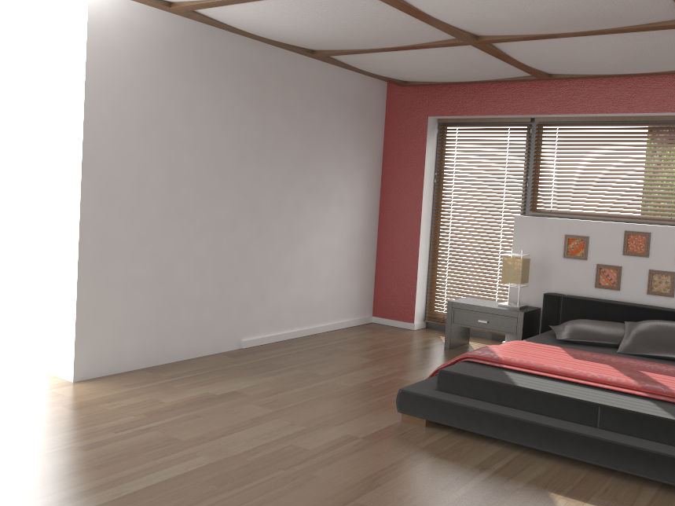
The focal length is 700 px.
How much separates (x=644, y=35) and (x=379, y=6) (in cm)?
165

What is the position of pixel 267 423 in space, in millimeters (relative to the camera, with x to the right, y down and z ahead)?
(-384, 940, 3873)

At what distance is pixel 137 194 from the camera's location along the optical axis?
15.5 ft

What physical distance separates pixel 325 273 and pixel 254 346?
3.54ft

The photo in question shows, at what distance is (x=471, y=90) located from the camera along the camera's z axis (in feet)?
21.2

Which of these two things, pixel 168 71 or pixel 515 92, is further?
pixel 515 92

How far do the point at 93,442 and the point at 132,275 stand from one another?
4.95 ft

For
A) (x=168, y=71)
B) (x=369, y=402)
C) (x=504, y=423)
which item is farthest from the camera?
(x=168, y=71)

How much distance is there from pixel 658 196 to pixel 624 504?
3.35 m

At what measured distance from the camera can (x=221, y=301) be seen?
17.9 ft

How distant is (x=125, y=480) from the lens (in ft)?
9.99

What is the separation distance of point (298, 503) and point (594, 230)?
383cm

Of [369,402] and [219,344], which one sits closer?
[369,402]

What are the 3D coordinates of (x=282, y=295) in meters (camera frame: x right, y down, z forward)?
(-0.47, 0.37, 6.02)

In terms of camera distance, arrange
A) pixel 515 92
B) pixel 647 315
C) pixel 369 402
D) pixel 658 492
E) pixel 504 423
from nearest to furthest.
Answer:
pixel 658 492
pixel 504 423
pixel 369 402
pixel 647 315
pixel 515 92

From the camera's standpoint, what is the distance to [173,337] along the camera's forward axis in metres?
5.09

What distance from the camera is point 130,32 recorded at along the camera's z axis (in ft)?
14.9

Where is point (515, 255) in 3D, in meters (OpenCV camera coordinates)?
(1.58, 0.02, 6.14)

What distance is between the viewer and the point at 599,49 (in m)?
4.47

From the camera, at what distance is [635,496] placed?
10.3ft

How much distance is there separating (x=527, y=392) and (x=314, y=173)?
3123 millimetres

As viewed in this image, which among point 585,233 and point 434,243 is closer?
point 585,233

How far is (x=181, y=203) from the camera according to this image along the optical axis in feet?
16.5
